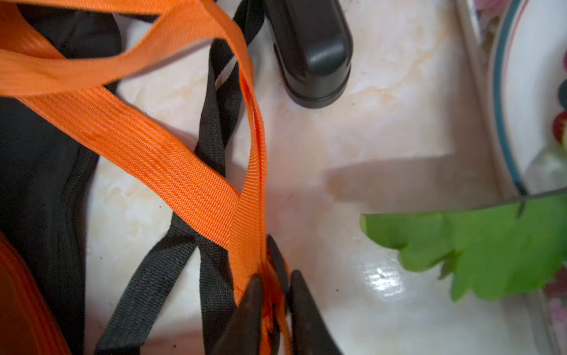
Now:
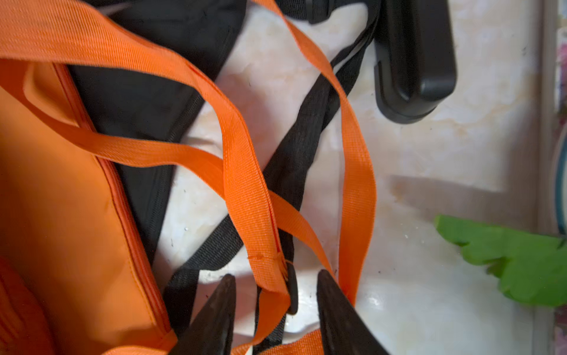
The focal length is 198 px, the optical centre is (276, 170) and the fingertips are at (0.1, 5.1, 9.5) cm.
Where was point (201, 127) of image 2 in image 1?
[103, 177]
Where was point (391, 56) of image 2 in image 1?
[277, 35]
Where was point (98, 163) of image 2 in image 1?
out of view
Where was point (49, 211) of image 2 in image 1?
out of view
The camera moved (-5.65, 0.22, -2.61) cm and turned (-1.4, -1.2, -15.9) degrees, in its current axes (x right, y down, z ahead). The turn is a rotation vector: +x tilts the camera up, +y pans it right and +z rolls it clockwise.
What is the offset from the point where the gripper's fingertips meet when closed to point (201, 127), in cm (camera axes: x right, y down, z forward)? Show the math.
Match in image 1: (103, 177)
Lens distortion: small
With the camera's turn undone = (103, 177) rotated by (1.4, 1.2, 15.9) degrees = (115, 126)
Parallax in x = 115 - 201 = -86 px
Pixels from centre = 115 - 276 = -161 px
Depth = (focal length * move right - pixels from centre * move ahead) / parallax = (198 * (-5.65) - (-161) * (-2.61)) / (-86) = (-1118.7 - 420.21) / (-86) = -1538.91 / (-86) = 17.9 cm
Right of the camera ≈ -6.8 cm
Down from the camera ≈ -3.7 cm
Offset = (right, down, depth) - fingertips = (-6.8, -3.7, 17.9) - (0.1, 5.1, 9.5) = (-6.9, -8.8, 8.4) cm
If I closed now, would that point be between the fingertips? no
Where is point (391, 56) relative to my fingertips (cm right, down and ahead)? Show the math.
Match in image 1: (277, 35)
Lens distortion: small
With the camera's turn undone = (277, 35) rotated by (1.4, 1.2, 15.9) degrees = (319, 34)
Parallax in x = 319 - 391 = -72 px
Pixels from centre = 319 - 276 = 43 px
Depth = (focal length * move right - pixels from centre * move ahead) / parallax = (198 * (-5.65) - 43 * (-2.61)) / (-72) = (-1118.7 - (-112.23)) / (-72) = -1006.47 / (-72) = 14.0 cm
Right of the camera ≈ 8.2 cm
Down from the camera ≈ -7.5 cm
Offset = (right, down, depth) - fingertips = (8.2, -7.5, 14.0) - (0.1, 5.1, 9.5) = (8.1, -12.6, 4.5) cm
If I closed now, would that point be between the fingertips? no
